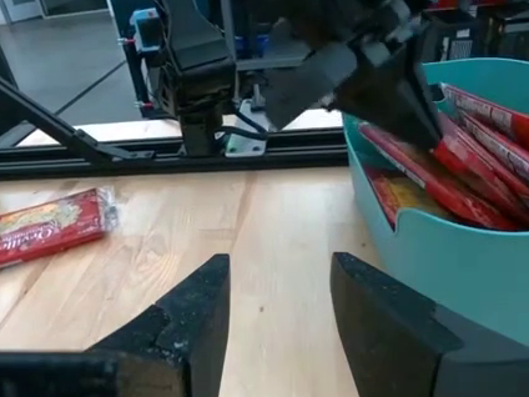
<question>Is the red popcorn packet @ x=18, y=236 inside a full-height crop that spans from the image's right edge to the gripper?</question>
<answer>no</answer>
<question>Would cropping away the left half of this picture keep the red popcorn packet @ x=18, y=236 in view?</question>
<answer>no</answer>
